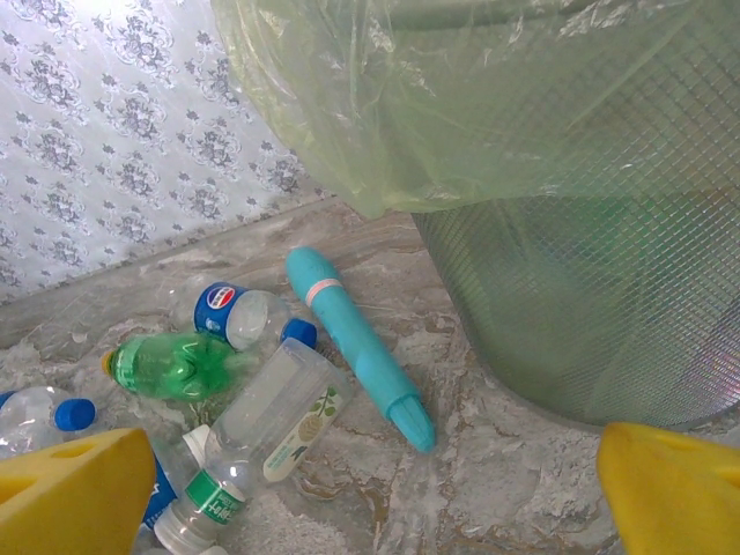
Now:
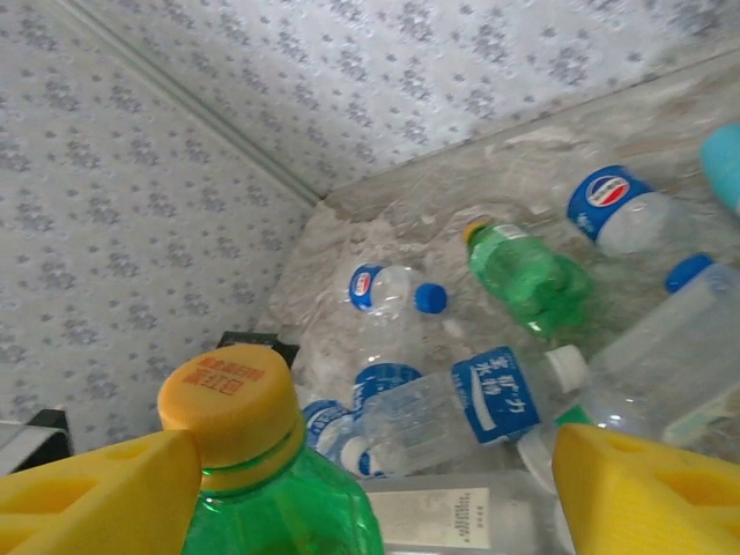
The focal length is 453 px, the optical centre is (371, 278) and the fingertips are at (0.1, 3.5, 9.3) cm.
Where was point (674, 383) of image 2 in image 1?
[265, 427]
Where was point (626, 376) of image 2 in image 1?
[233, 431]
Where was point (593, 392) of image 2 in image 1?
[213, 452]
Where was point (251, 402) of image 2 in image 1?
out of view
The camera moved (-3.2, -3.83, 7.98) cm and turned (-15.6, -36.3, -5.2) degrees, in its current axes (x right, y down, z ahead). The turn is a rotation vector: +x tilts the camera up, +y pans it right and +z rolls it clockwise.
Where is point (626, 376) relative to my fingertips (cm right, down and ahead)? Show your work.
Same point in image 1: (233, 431)
Lens distortion: small
Corrected for the turn = (233, 431) rotated by (15.6, 36.3, 5.2) degrees = (524, 300)
Parallax in x = 524 - 626 = -102 px
Pixels from centre = 524 - 371 = 153 px
Depth = (focal length * move right - pixels from centre * move ahead) / parallax = (453 * (-3.2) - 153 * 7.98) / (-102) = (-1449.6 - 1220.94) / (-102) = -2670.54 / (-102) = 26.2 cm
Right of the camera: about 14.9 cm
Down from the camera: about 5.8 cm
Offset = (right, down, depth) - fingertips = (14.9, 5.8, 26.2) - (0.1, 3.5, 9.3) = (14.8, 2.3, 16.9) cm
Between the fingers? no
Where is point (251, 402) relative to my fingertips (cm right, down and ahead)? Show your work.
Same point in image 1: out of view, so can't triangulate
Depth by eye: about 9.2 cm
Right of the camera = (x - centre x) * depth / focal length = (251 - 371) * 9.2 / 453 = -2.4 cm
Down from the camera = (y - centre y) * depth / focal length = (402 - 278) * 9.2 / 453 = 2.5 cm
Offset = (right, down, depth) - fingertips = (-2.4, 2.5, 9.2) - (0.1, 3.5, 9.3) = (-2.5, -1.0, -0.1) cm
Between the fingers? maybe
